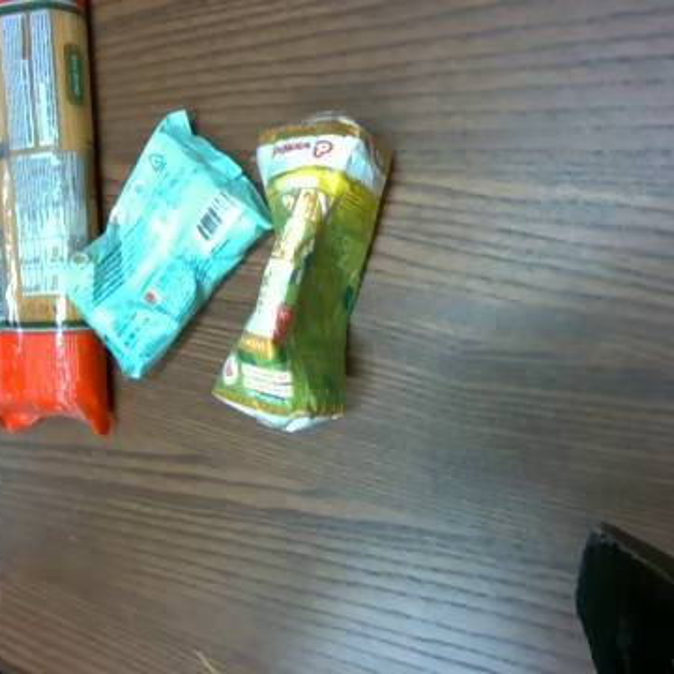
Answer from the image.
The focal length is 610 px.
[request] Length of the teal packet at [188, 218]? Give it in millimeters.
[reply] 113 mm
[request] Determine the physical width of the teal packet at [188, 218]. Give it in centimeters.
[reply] 7.1 cm
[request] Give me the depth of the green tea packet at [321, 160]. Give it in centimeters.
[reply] 25.5 cm
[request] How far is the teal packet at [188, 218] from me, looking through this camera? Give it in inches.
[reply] 12.2 in
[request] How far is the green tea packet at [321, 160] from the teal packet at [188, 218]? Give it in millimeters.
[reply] 86 mm
